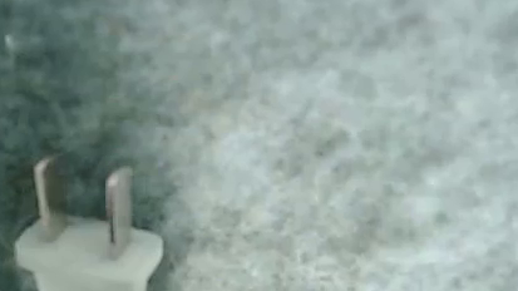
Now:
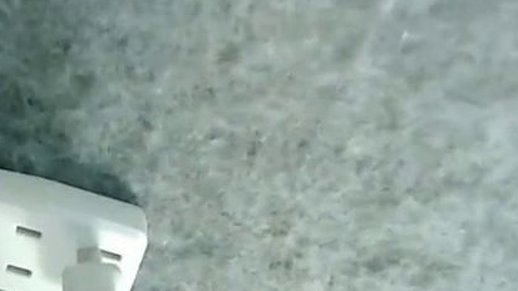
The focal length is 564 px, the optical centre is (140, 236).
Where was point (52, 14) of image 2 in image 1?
out of view
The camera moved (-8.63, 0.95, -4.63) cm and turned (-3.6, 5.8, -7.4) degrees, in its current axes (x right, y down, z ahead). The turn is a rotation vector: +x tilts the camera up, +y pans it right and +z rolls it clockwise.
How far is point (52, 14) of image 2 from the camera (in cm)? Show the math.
Same point in image 1: out of view, so can't triangulate
Depth ≈ 12.7 cm
